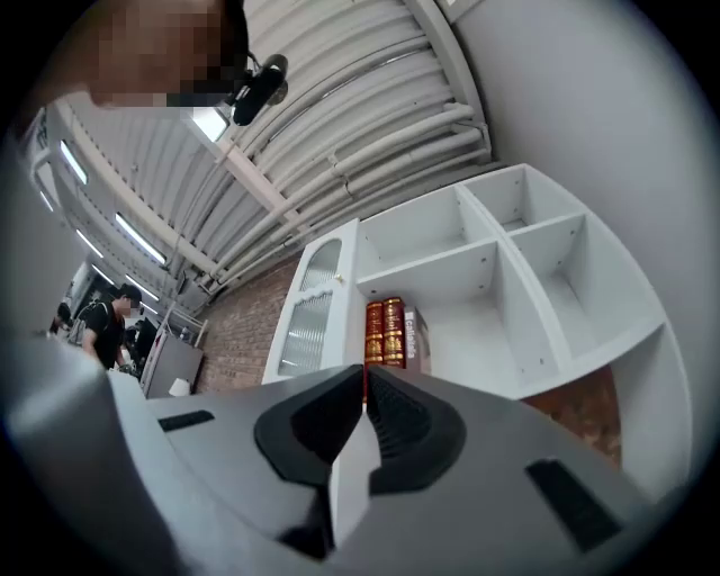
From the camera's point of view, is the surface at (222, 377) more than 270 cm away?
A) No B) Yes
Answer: A)
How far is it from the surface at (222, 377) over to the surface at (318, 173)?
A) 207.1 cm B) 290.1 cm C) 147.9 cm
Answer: A)
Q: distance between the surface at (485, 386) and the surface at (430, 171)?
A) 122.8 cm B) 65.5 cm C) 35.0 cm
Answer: A)
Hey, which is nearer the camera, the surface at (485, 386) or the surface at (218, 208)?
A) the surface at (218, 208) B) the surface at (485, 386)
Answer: B)
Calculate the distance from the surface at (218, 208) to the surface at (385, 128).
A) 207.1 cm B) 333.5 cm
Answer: A)
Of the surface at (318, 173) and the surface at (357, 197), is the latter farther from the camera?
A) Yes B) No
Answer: B)
